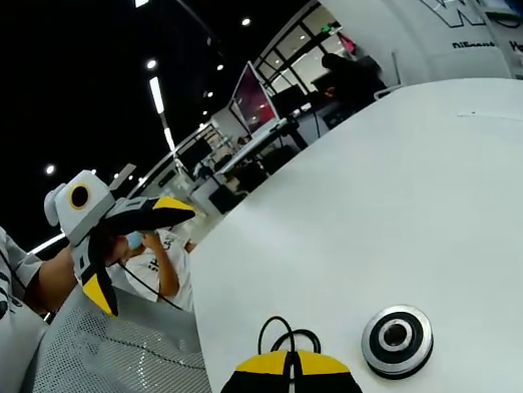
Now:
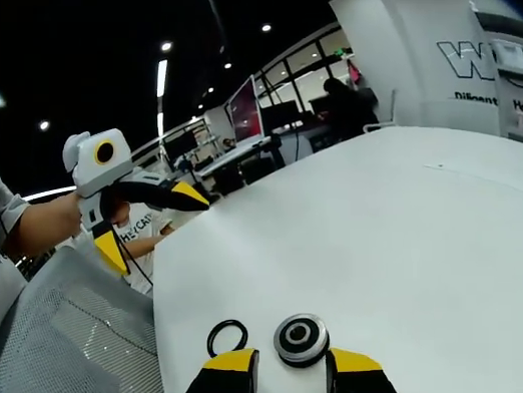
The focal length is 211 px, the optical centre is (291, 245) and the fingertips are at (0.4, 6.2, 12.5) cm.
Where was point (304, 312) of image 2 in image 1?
[388, 302]
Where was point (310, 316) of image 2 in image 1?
[404, 307]
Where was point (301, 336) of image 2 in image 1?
[400, 339]
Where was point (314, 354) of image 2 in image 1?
[420, 360]
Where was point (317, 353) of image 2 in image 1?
[424, 358]
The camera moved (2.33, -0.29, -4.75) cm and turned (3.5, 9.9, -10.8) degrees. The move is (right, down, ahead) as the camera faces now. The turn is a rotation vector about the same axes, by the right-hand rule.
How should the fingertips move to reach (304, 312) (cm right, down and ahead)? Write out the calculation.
Match in image 1: (388, 302)
Lens distortion: too large to triangulate
Depth by eye ≈ 18.9 cm
Right of the camera ≈ 1.2 cm
Down from the camera ≈ 6.2 cm
Offset = (right, down, depth) - fingertips = (1.2, 6.2, 18.9) - (0.4, 6.2, 12.5) = (0.8, 0.0, 6.4) cm
Is that point where the fingertips would close? no
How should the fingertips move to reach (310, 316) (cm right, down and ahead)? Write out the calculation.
Match in image 1: (404, 307)
Lens distortion: too large to triangulate
Depth by eye ≈ 16.0 cm
Right of the camera ≈ 1.5 cm
Down from the camera ≈ 5.6 cm
Offset = (right, down, depth) - fingertips = (1.5, 5.6, 16.0) - (0.4, 6.2, 12.5) = (1.1, -0.6, 3.5) cm
Is that point where the fingertips would close? no
